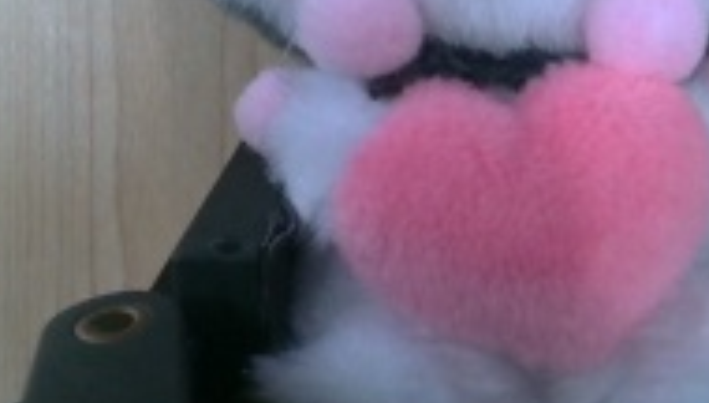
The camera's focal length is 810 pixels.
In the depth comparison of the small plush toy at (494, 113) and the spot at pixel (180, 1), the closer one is the small plush toy at (494, 113).
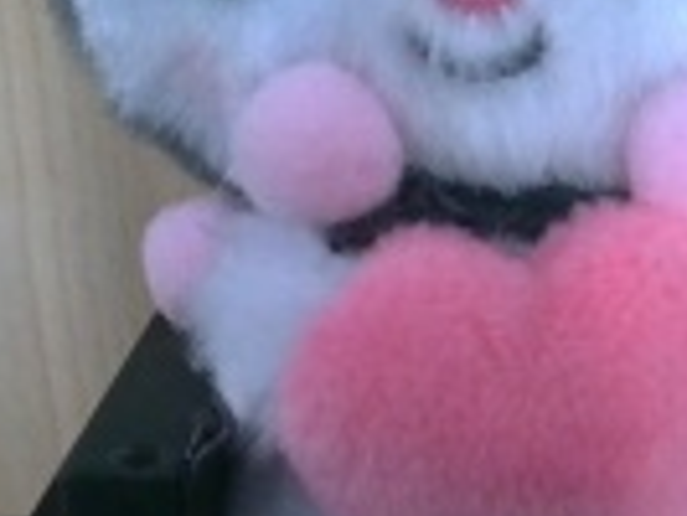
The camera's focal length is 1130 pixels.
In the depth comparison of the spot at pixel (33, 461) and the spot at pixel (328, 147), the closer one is the spot at pixel (328, 147).
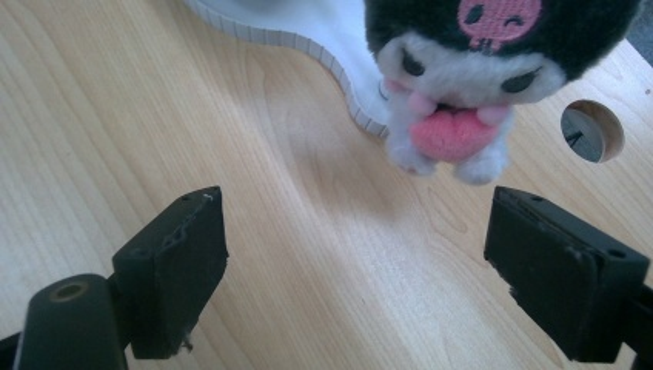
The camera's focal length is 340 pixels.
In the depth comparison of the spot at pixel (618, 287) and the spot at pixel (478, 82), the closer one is the spot at pixel (618, 287).
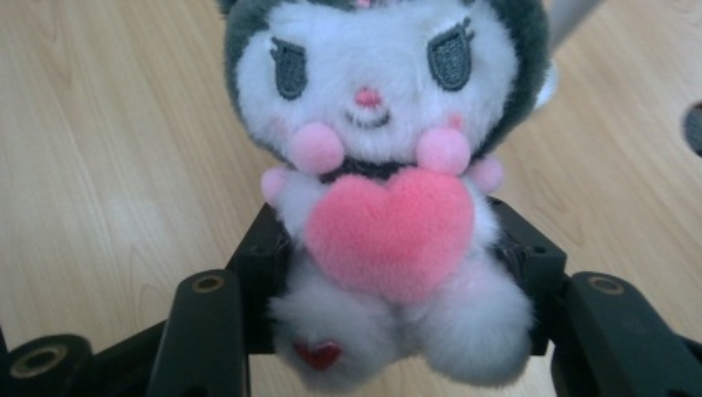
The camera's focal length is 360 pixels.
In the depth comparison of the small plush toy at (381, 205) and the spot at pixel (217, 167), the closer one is the small plush toy at (381, 205).
